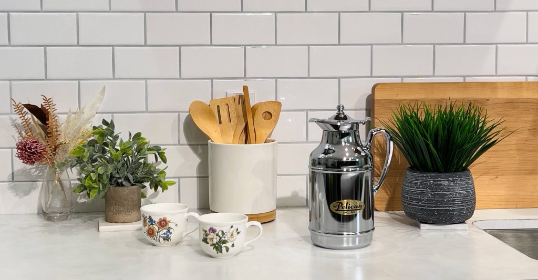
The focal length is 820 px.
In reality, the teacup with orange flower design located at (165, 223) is nine centimetres wide.
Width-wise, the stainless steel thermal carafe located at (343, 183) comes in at fourteen centimetres.
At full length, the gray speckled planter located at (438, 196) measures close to sixteen centimetres.
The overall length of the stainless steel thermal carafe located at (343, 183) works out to twenty-eight centimetres.
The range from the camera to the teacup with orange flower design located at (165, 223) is one hundred sixty-four centimetres.
